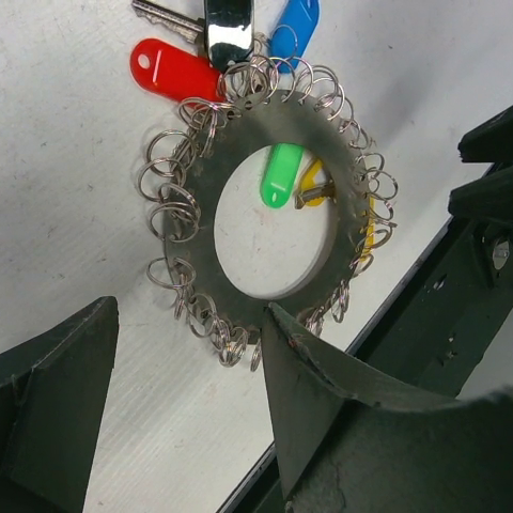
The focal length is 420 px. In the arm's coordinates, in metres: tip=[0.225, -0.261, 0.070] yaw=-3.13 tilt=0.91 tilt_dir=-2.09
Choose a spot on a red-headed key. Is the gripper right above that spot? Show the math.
Red-headed key: pixel (165, 70)
Where the gripper would land: (128, 284)
Offset right in the picture: about 0.016 m
Offset up in the picture: about 0.096 m
Picture right, in the arm's axes = (cos(yaw), sin(yaw)) = (cos(-3.13), sin(-3.13)) = (-1.000, -0.012)
Picture up, in the arm's axes = (-sin(yaw), cos(yaw)) = (0.012, -1.000)
Move = offset right * picture right + offset up * picture up = 0.016 * (-1.000, -0.012) + 0.096 * (0.012, -1.000) = (-0.015, -0.096) m
Goal = tip + move = (0.225, -0.261) + (-0.015, -0.096) = (0.210, -0.357) m
Distance to move = sqrt((-0.015)^2 + (-0.096)^2) = 0.097 m
Lined up (within 0.02 m)? 0.097 >= 0.02, so no
